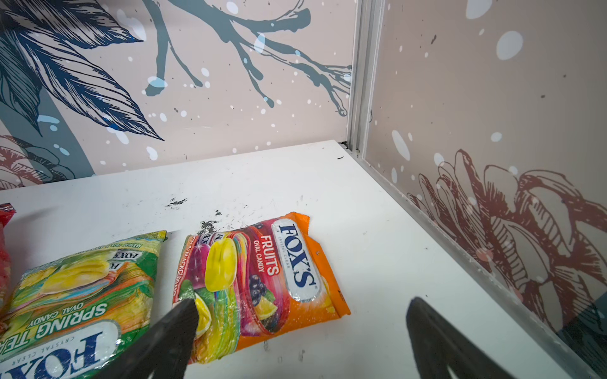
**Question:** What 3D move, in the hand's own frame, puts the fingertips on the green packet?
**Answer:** Move the gripper 18.7cm to the left, 7.9cm down and 4.9cm forward.

